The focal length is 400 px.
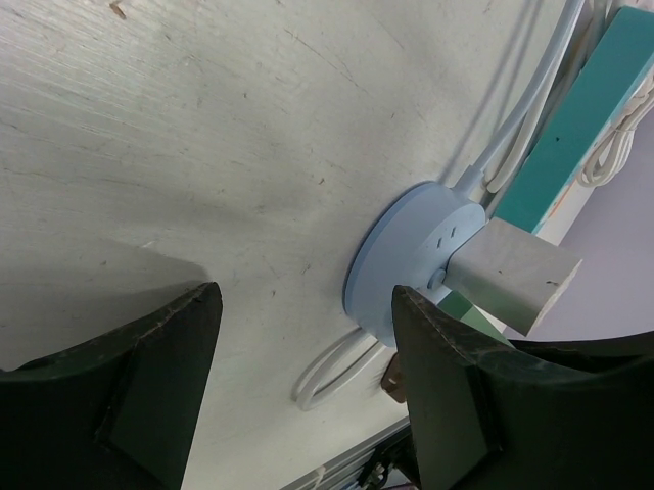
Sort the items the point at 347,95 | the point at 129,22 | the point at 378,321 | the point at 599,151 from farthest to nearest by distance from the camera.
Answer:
the point at 599,151
the point at 378,321
the point at 347,95
the point at 129,22

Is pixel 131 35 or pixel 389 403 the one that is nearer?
pixel 131 35

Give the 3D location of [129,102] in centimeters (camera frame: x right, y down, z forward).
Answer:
(-4.8, -3.7, 10.1)

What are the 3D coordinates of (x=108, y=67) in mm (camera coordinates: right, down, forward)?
(-50, -43, 94)

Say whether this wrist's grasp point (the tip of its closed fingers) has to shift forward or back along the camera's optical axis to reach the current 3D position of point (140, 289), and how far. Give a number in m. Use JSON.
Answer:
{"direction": "back", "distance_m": 0.018}

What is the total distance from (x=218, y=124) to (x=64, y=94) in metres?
0.041

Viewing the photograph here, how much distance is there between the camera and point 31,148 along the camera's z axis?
91 mm

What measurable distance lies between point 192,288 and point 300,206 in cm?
5.4

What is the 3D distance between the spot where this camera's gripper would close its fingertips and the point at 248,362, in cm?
7.0

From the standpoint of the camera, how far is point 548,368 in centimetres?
7.3

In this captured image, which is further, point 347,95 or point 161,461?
point 347,95

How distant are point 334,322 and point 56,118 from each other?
181 mm

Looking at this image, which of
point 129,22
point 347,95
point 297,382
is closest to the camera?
point 129,22

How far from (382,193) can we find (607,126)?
18.6cm

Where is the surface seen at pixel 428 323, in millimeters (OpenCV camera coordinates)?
(28, 19, 102)

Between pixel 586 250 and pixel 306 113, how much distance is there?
73.4cm

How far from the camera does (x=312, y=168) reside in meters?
0.160

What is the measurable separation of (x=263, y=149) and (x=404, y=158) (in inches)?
3.60

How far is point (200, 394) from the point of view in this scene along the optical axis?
128 millimetres

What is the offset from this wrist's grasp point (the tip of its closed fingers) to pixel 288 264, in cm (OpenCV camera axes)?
(-0.8, -1.0, 3.2)

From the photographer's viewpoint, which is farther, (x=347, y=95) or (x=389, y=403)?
(x=389, y=403)

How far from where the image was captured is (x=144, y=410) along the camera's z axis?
0.287ft

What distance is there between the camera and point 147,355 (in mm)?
89

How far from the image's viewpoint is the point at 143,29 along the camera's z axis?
0.094 meters

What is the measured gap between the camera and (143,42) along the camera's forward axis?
9.6cm

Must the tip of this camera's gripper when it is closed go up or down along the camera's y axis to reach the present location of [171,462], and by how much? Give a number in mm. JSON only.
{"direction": "down", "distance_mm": 39}

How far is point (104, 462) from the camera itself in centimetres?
7.3
